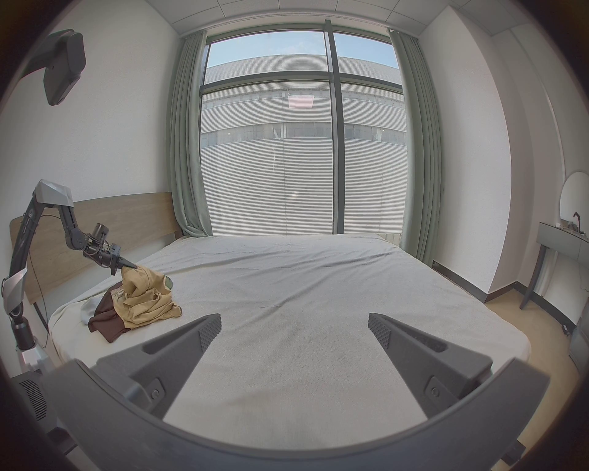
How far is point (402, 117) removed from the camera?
4.057 feet

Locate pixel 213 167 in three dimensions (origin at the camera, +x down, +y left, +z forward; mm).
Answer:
(-712, 846, 1473)

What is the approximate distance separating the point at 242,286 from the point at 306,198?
1140 mm

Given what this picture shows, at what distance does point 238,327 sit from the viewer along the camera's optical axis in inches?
17.21

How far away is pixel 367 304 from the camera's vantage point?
510 mm

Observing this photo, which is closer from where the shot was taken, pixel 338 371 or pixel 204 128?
pixel 338 371

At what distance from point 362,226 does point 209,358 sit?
155.0 centimetres

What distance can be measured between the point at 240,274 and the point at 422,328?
776 millimetres

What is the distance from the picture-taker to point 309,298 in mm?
574

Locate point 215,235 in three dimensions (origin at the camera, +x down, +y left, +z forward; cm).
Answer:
(-0.2, 86.2, 163.6)

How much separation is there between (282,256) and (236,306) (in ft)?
1.59

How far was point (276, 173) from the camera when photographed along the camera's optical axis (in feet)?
4.93

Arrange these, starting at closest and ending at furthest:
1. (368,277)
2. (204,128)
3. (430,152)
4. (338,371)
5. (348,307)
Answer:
(338,371) → (348,307) → (368,277) → (430,152) → (204,128)

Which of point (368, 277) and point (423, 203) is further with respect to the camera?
point (423, 203)

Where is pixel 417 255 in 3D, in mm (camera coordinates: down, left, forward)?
(214, -1319, 1419)

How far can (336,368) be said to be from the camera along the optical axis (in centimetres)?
29.5

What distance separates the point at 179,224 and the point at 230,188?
63.5 cm

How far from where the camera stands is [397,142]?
4.270 feet

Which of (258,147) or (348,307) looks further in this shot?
(258,147)

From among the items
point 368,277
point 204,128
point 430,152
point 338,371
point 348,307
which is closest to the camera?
point 338,371

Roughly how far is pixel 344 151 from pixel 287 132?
0.59 m

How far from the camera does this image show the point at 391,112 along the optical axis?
48.75 inches

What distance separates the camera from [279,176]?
1.51m
